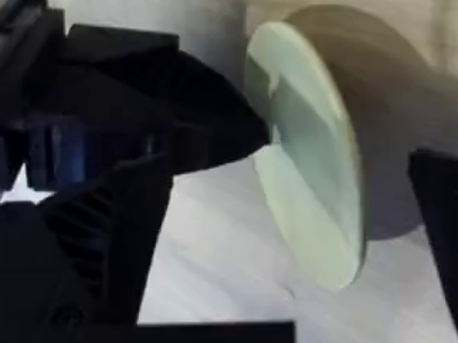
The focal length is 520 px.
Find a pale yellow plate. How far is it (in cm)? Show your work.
Position in the image: (306, 165)
Edges: (288, 24), (325, 287)
Apparent size = √((325 − 288)² + (287 − 24)²) = 266 px
Real size ≈ 11.1 cm
Depth = focal length × real size ÷ apparent size = 520 × 11.1 ÷ 266 = 21.7 cm
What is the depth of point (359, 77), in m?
0.221
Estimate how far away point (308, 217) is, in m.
0.229
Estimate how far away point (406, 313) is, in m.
0.256
